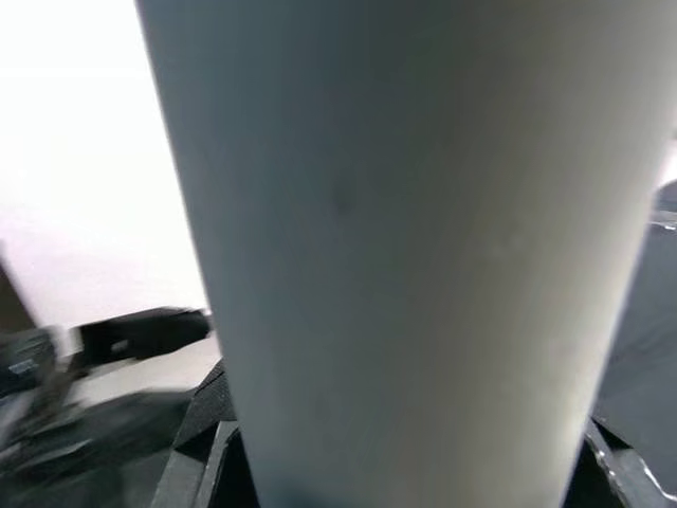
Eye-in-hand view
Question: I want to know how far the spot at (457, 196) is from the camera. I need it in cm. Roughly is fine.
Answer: From the viewpoint of this photo, the spot at (457, 196) is 4 centimetres away.

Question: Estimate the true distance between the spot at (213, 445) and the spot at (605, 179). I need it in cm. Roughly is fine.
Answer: The Euclidean distance from the spot at (213, 445) to the spot at (605, 179) measures 6 centimetres.

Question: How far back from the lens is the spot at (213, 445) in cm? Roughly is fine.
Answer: From the viewpoint of this photo, the spot at (213, 445) is 7 centimetres away.

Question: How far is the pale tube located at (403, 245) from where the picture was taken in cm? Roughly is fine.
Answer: The pale tube located at (403, 245) is at a depth of 5 centimetres.

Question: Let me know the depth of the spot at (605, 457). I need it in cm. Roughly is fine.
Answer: The range from the camera to the spot at (605, 457) is 6 centimetres.

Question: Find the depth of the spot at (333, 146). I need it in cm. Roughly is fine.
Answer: The spot at (333, 146) has a depth from the camera of 4 centimetres.

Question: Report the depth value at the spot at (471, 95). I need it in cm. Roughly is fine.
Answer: The depth of the spot at (471, 95) is 4 centimetres.

